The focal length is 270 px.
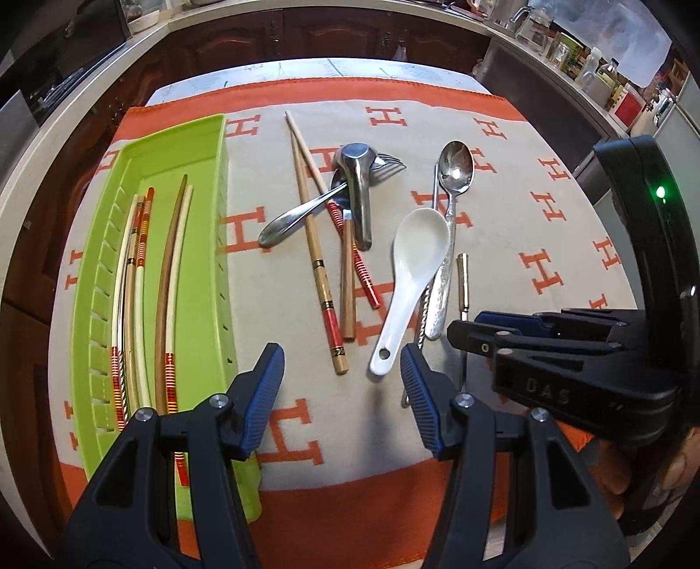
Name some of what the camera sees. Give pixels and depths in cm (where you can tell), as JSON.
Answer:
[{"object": "thin gold-handled spoon", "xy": [462, 280], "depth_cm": 19.4}, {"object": "orange-bordered cream cloth", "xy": [546, 244], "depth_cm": 22.8}, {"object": "green tray", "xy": [205, 244]}, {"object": "white ceramic spoon", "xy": [416, 262], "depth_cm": 19.6}]

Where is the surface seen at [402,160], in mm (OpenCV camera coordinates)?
(59, -115, 250)

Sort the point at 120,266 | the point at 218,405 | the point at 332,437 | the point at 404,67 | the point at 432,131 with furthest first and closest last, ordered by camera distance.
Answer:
1. the point at 404,67
2. the point at 432,131
3. the point at 120,266
4. the point at 332,437
5. the point at 218,405

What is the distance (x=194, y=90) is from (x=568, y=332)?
0.547m

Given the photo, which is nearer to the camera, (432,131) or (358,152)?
(358,152)

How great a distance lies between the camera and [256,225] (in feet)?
0.661

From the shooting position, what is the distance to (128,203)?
18.8 cm

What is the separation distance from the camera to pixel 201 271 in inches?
7.03

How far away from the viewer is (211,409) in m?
0.070

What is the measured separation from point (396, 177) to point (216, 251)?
0.564 feet

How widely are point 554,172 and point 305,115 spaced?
36.7cm

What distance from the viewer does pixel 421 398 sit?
85mm

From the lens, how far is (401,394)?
157 mm

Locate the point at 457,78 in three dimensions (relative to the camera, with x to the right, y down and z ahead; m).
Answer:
(0.239, -0.411, 0.414)

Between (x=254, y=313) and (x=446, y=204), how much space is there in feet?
0.619

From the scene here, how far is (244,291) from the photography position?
0.584ft

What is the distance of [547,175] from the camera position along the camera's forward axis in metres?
0.289

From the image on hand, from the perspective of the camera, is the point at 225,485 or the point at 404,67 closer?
the point at 225,485
